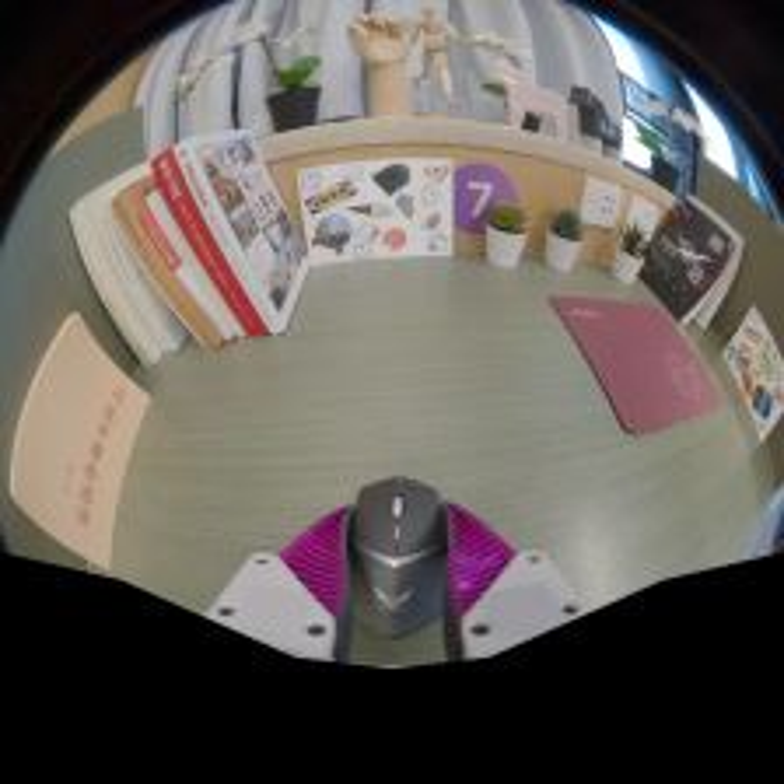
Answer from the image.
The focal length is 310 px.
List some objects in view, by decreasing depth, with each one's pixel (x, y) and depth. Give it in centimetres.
- sticker sheet: [400, 208]; 37.0 cm
- small potted succulent: [631, 250]; 36.2 cm
- small potted succulent: [565, 232]; 36.0 cm
- small potted succulent: [505, 222]; 35.1 cm
- red and white book: [218, 187]; 20.2 cm
- red and white book: [159, 222]; 19.1 cm

